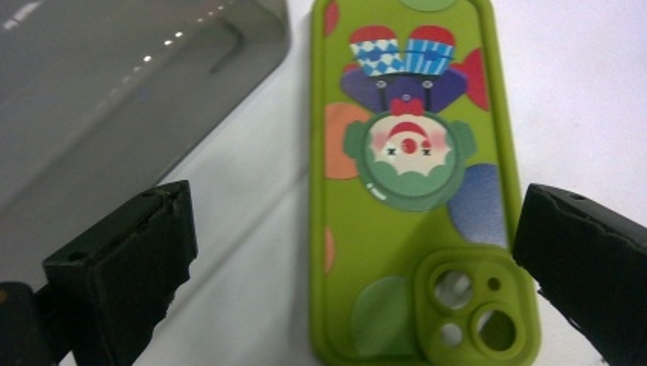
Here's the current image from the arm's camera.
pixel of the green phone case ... (415, 200)
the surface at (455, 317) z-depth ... 11 centimetres
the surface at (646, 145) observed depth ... 13 centimetres
